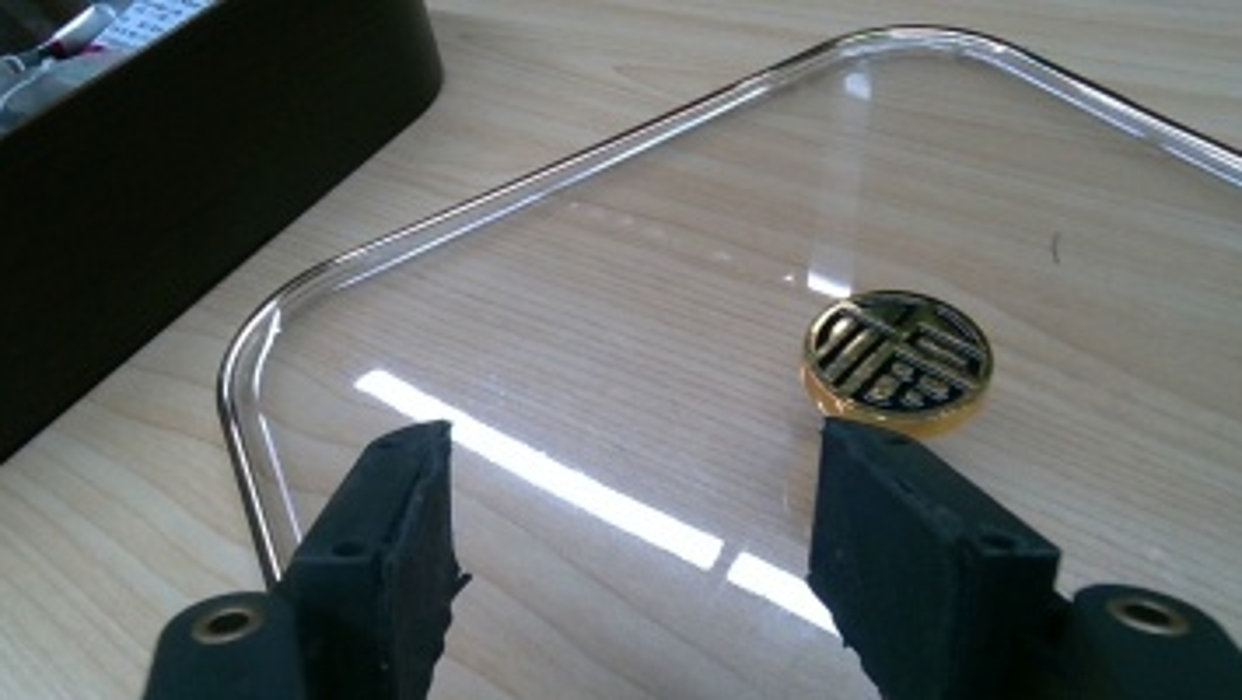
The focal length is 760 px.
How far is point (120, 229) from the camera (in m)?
0.199
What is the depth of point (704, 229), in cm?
21.2
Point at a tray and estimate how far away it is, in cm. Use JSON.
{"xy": [579, 316], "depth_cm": 19.9}
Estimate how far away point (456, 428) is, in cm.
18.2
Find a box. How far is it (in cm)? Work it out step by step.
Pixel: (12, 274)
Edges: (36, 121), (162, 327)
Size in pixels = sqrt((162 - 36)^2 + (327 - 121)^2) = 241 px
True size ≈ 6.0 cm
Depth = focal length * true size / size in pixels = 760 * 6.0 / 241 = 18.9 cm
